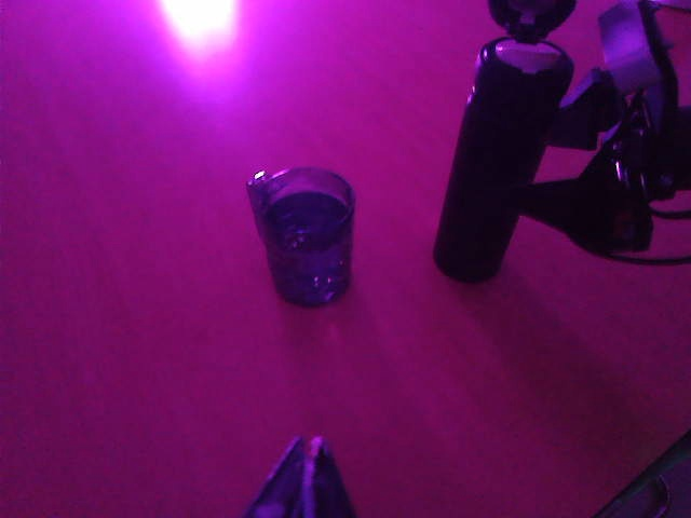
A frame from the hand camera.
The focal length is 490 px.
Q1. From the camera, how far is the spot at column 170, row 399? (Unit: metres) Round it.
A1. About 0.39 metres

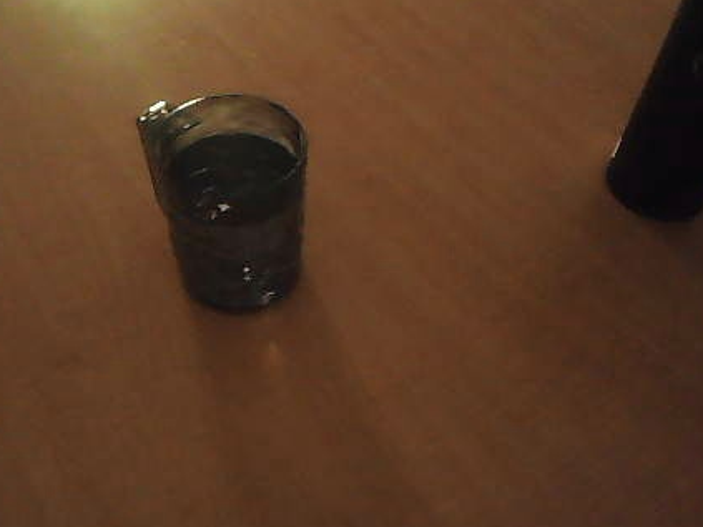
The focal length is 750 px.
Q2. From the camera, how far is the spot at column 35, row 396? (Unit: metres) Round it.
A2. About 0.40 metres

